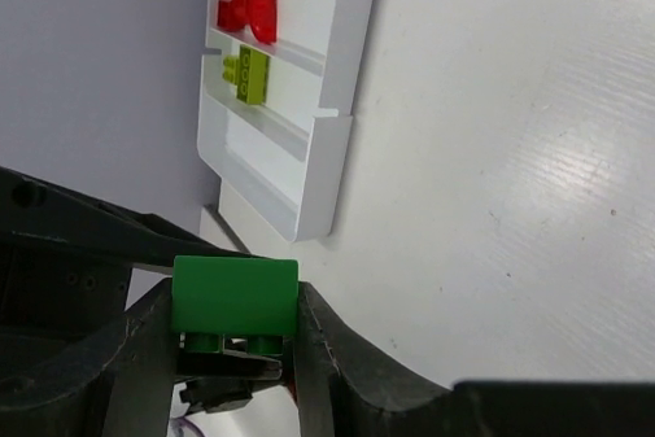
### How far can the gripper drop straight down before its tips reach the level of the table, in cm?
23.6 cm

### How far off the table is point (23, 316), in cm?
29.3 cm

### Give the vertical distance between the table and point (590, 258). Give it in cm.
0.0 cm

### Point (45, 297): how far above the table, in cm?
28.5 cm

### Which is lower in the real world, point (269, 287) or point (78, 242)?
point (269, 287)

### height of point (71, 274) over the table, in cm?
27.5 cm

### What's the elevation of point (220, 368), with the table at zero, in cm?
24.6 cm

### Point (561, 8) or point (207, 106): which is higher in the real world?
point (207, 106)

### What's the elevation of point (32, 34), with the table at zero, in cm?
23.8 cm

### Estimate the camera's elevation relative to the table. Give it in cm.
29.3 cm

